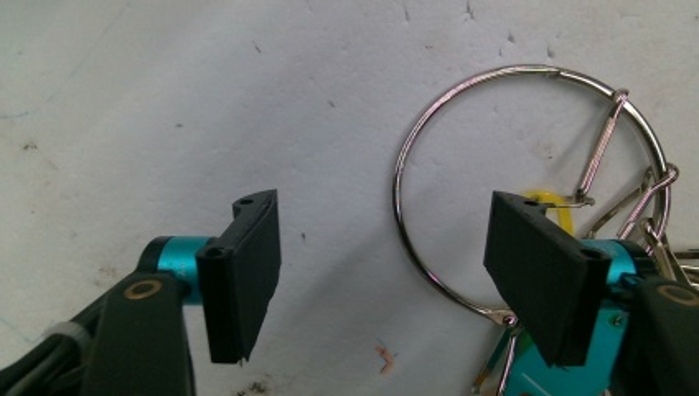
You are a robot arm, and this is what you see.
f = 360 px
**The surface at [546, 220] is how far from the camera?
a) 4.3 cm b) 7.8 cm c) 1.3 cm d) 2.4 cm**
b

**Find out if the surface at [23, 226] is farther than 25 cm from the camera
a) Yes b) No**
b

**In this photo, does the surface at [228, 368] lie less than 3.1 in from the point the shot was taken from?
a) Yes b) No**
b

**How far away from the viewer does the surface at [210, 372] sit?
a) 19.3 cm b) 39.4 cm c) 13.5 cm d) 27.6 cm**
c

